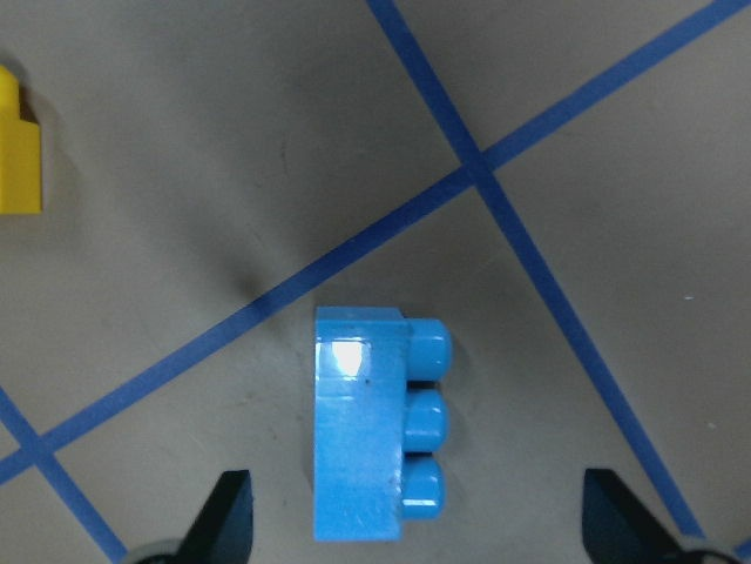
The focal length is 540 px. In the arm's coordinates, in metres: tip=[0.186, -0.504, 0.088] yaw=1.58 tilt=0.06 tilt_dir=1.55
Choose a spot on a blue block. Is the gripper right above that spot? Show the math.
Blue block: pixel (379, 429)
Spot straight below the gripper: (400, 407)
Offset right in the image ≈ -0.009 m
Offset up in the image ≈ -0.009 m
Image right, in the arm's axes = (cos(yaw), sin(yaw)) = (cos(1.58), sin(1.58)) = (-0.009, 1.000)
Image up, in the arm's axes = (-sin(yaw), cos(yaw)) = (-1.000, -0.009)
Move = offset right × image right + offset up × image up = -0.009 × (-0.009, 1.000) + (-0.009) × (-1.000, -0.009) = (0.009, -0.009) m
New position = tip + move = (0.186, -0.504) + (0.009, -0.009) = (0.195, -0.513) m
Length of the move = √(0.009² + (-0.009)²) = 0.013 m
Lined up (within 0.02 m)? 0.013 < 0.02, so yes
